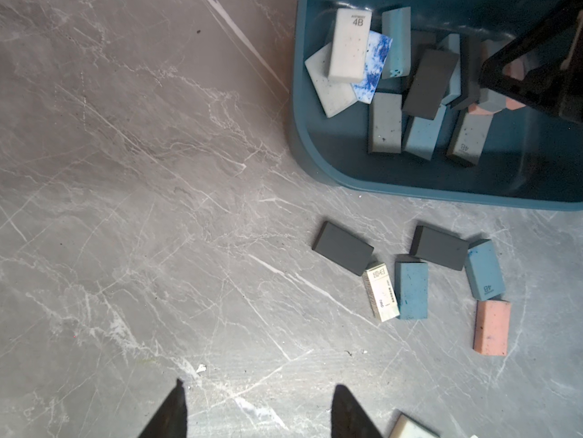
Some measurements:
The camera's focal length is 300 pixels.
You point straight at the sleeved white eraser at pixel <335, 95> after moving 2.2 in to the right and 2.8 in up.
Measured at the fingertips, my distance to the dark teal storage box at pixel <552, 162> is 12.1 in.
Seen from the camera, the sleeved white eraser at pixel <335, 95> lies at a depth of 9.1 in.
